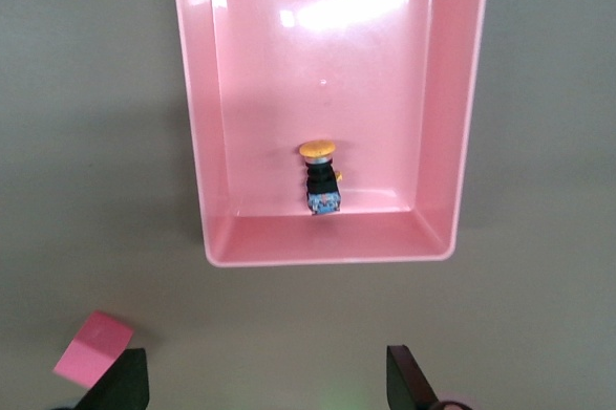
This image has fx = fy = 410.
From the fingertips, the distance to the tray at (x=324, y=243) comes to 27 cm.
